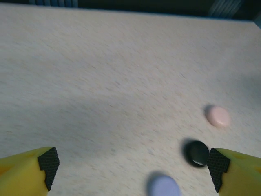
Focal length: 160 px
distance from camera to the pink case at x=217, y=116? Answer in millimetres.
331 millimetres

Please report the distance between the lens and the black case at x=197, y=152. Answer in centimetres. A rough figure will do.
28 centimetres

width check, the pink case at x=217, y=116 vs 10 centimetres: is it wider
nope

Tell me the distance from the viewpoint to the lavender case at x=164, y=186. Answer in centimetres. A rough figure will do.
24 centimetres

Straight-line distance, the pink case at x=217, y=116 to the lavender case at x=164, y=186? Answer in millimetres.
186 millimetres

